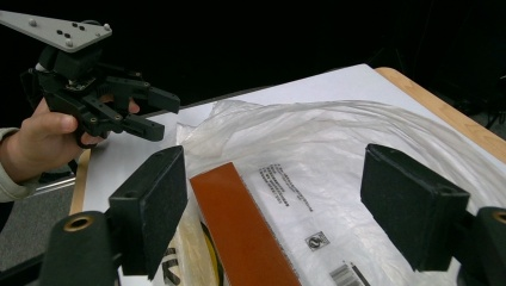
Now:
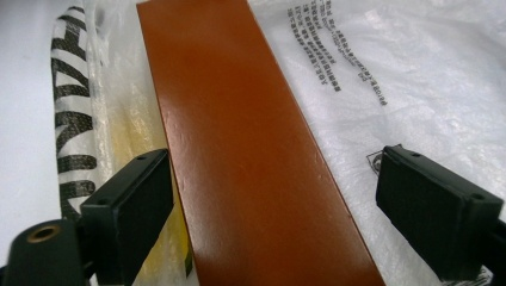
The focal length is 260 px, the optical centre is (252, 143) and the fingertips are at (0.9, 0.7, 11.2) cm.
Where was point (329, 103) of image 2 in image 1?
[284, 213]
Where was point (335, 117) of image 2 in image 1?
[287, 220]
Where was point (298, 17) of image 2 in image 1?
[263, 168]
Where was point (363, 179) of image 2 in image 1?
[304, 252]
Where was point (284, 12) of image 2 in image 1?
[255, 167]
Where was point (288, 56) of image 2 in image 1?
[260, 189]
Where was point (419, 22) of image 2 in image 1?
[323, 165]
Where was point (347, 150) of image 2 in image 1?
[294, 237]
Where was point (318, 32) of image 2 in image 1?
[274, 175]
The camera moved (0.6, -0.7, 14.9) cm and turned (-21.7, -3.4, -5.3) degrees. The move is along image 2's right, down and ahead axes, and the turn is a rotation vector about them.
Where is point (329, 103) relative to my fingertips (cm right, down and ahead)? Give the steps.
In image 1: (284, 213)
Lens distortion: small
With the camera's turn undone = (284, 213) rotated by (21.7, 3.4, 5.3) degrees = (297, 116)
Disparity in x = 297 − 329 = -32 px
Pixels from centre = 297 − 252 = 45 px
Depth = (focal length × move right − pixels from centre × move ahead) ÷ disparity = (260 × 0.6 − 45 × 14.9) ÷ (-32) = (156 − 670.5) ÷ (-32) = -514.5 ÷ (-32) = 16.1 cm
Right of the camera = (x − centre x) × depth ÷ focal length = (329 − 252) × 16.1 ÷ 260 = 4.8 cm
Down from the camera = (y − centre y) × depth ÷ focal length = (103 − 143) × 16.1 ÷ 260 = -2.5 cm
Offset = (right, down, depth) − fingertips = (4.8, -2.5, 16.1) − (0.9, 0.7, 11.2) = (3.9, -3.2, 4.9) cm
Would the fingertips close on that exact spot? no
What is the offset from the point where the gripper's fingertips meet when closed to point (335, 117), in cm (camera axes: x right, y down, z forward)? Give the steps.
In image 1: (287, 220)
Lens distortion: small
With the camera's turn undone = (287, 220) rotated by (21.7, 3.4, 5.3) degrees = (299, 123)
Disparity in x = 299 − 335 = -36 px
Pixels from centre = 299 − 252 = 47 px
Depth = (focal length × move right − pixels from centre × move ahead) ÷ disparity = (260 × 0.6 − 47 × 14.9) ÷ (-36) = (156 − 700.3) ÷ (-36) = -544.3 ÷ (-36) = 15.1 cm
Right of the camera = (x − centre x) × depth ÷ focal length = (335 − 252) × 15.1 ÷ 260 = 4.8 cm
Down from the camera = (y − centre y) × depth ÷ focal length = (117 − 143) × 15.1 ÷ 260 = -1.5 cm
Offset = (right, down, depth) − fingertips = (4.8, -1.5, 15.1) − (0.9, 0.7, 11.2) = (3.9, -2.2, 3.9) cm
Would the fingertips close on that exact spot? no
